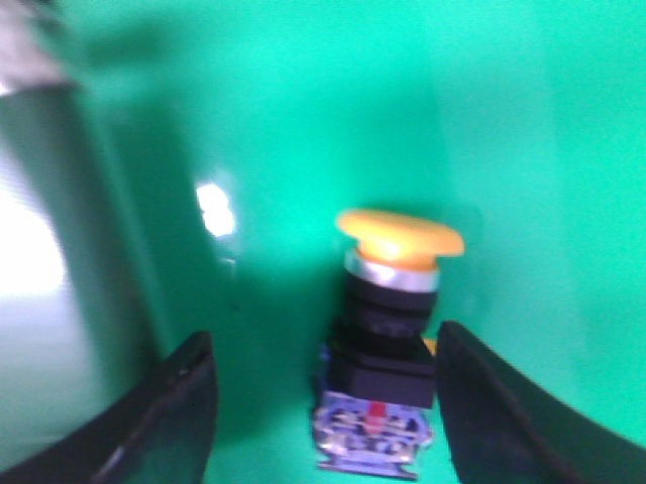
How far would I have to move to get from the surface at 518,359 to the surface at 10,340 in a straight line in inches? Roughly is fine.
5in

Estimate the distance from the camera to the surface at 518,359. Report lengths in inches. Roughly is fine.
6in

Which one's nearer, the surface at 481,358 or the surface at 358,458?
the surface at 481,358

